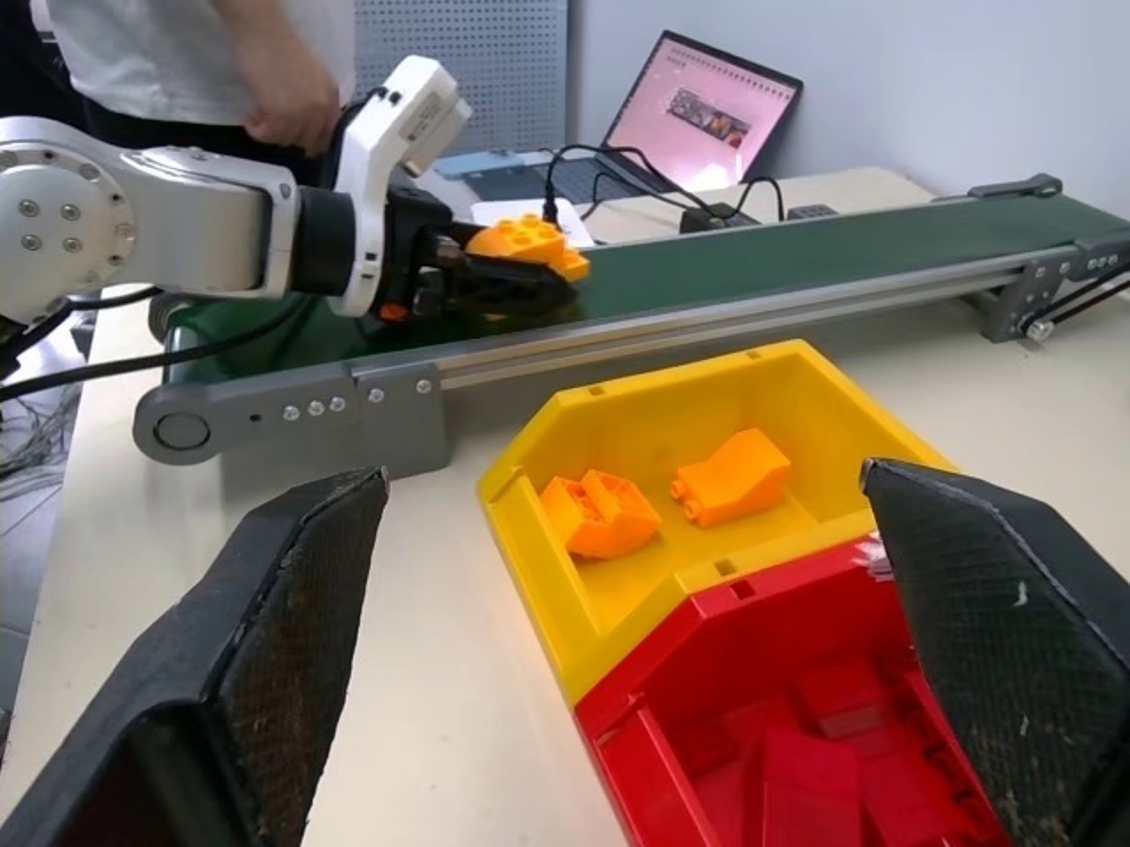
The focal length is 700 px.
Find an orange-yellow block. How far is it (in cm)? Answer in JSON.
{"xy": [738, 484], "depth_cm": 34.3}
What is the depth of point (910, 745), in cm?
24.4
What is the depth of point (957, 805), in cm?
23.0
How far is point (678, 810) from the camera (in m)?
0.197
